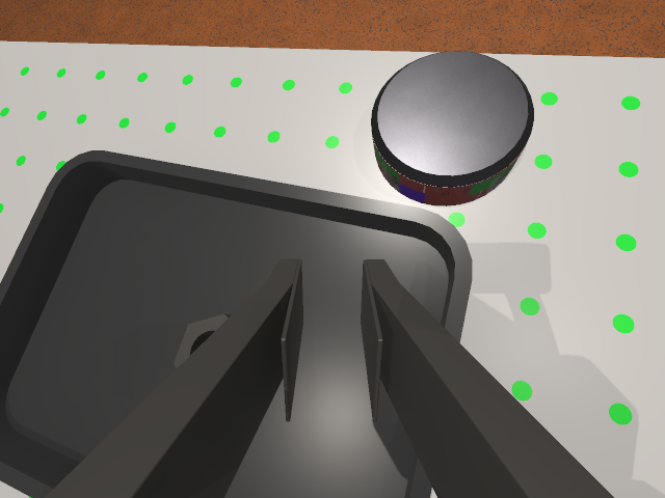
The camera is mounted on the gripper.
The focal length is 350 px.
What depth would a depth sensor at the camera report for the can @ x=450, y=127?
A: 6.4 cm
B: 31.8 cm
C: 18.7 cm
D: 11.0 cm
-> C
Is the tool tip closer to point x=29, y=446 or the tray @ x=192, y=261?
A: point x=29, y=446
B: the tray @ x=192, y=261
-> B
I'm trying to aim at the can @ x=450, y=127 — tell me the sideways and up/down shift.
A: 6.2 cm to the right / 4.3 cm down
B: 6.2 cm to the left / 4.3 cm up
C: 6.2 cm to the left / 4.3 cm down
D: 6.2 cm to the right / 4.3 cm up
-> D
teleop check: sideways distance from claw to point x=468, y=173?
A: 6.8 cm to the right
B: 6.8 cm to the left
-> A
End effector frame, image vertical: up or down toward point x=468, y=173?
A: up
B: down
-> A
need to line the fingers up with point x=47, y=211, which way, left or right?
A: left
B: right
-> A
